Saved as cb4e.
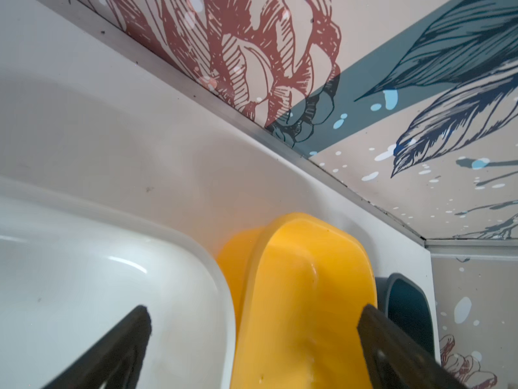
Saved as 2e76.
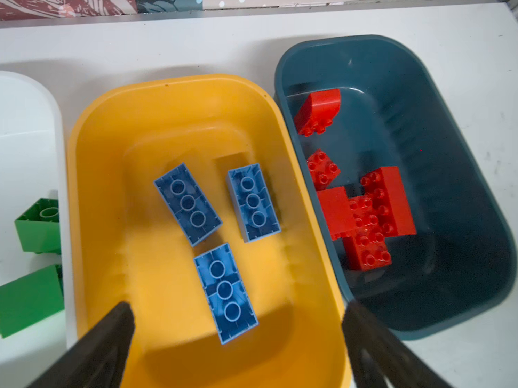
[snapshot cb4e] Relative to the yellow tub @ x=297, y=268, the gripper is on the left.
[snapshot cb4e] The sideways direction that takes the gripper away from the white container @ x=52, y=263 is right.
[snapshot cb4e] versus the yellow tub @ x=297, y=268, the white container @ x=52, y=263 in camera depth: closer
